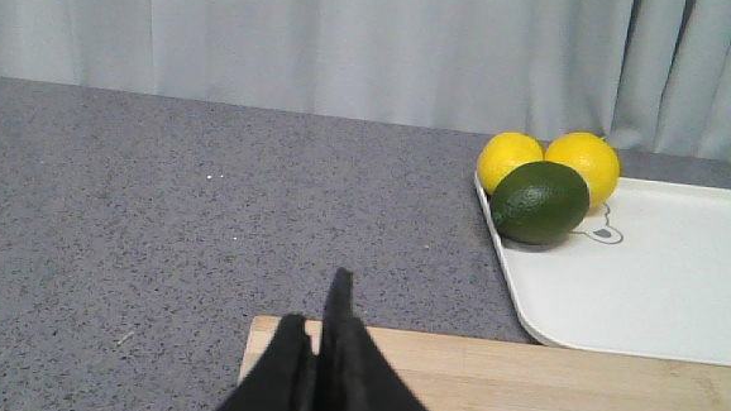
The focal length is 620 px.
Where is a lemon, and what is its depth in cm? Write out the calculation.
Pixel: (583, 152)
Opposite edges: (563, 136), (613, 190)
Size in the image = √((613 − 563)² + (190 − 136)²) = 74 px
True size ≈ 6.6 cm
Depth = focal length × true size / size in the image = 620 × 6.6 / 74 = 55.3 cm
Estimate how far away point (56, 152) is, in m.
0.583
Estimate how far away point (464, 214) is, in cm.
55.7
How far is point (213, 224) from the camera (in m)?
0.504
